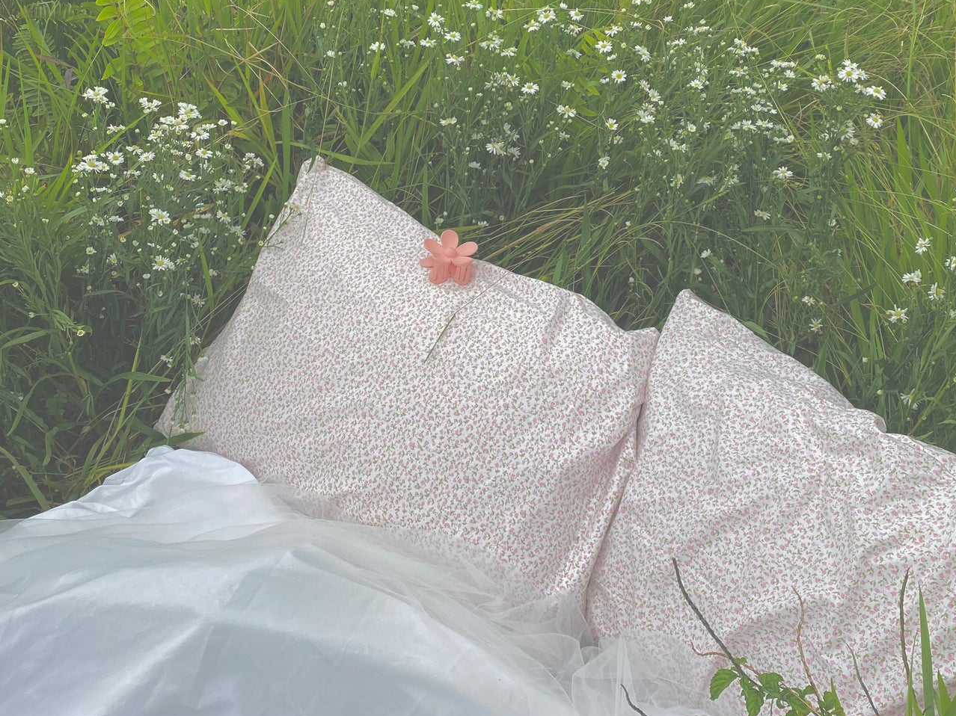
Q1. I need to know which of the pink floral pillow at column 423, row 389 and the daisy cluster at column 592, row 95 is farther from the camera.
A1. The daisy cluster is more distant.

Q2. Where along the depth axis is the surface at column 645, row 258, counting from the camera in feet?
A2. 8.7 feet from the camera.

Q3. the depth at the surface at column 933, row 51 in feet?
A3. The camera is 10.1 feet from the surface at column 933, row 51.

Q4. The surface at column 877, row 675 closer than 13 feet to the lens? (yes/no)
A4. Yes.

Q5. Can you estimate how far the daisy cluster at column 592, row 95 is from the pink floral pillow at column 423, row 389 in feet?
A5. Close to 2.5 feet.

